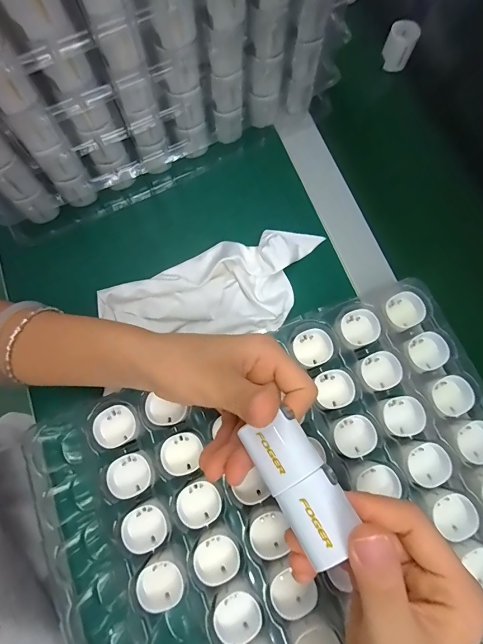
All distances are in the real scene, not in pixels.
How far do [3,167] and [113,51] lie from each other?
12.2 cm

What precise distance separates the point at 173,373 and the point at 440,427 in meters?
0.21

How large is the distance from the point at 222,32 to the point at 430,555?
353 millimetres

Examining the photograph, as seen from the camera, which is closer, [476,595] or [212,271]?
[476,595]

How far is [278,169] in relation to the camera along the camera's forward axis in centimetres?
39.2

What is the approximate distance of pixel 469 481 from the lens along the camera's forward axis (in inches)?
10.19

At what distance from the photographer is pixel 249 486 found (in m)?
0.26

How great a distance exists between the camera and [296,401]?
0.21 m

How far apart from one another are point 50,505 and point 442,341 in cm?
31.2

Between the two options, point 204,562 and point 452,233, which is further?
point 452,233

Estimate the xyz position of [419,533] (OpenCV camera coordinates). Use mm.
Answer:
(86, 102, 171)

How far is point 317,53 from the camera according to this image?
0.32 m

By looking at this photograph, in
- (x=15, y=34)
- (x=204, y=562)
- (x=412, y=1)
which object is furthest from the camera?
(x=412, y=1)

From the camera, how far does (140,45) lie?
0.24 meters

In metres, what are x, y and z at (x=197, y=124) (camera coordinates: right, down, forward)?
(-0.041, -0.181, 0.325)

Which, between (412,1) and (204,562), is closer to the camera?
(204,562)

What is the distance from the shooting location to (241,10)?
253 millimetres

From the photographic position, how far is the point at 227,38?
26.9 cm

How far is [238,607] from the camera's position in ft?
0.78

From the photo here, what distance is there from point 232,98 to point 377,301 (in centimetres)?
22.1

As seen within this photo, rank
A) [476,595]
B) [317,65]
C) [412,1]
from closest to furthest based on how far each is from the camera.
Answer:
1. [476,595]
2. [317,65]
3. [412,1]

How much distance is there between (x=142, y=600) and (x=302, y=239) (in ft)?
0.99

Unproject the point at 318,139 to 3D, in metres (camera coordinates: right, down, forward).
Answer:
(0.081, -0.193, 0.375)
